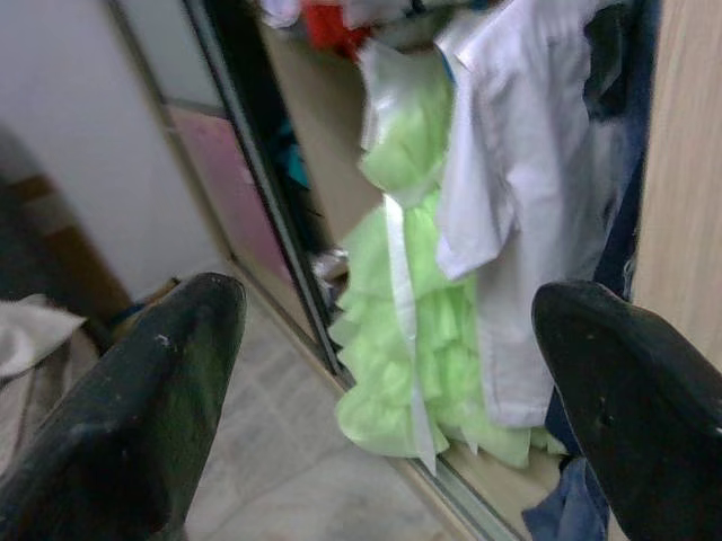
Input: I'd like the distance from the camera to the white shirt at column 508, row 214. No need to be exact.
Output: about 45 centimetres
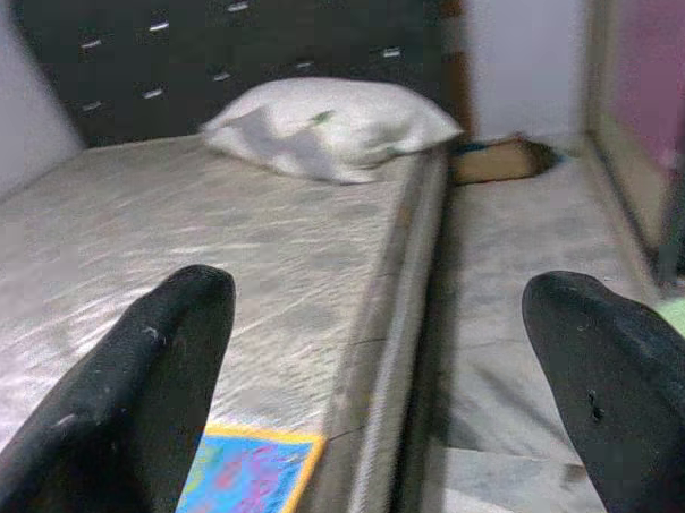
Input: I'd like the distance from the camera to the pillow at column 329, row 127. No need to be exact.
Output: about 99 centimetres
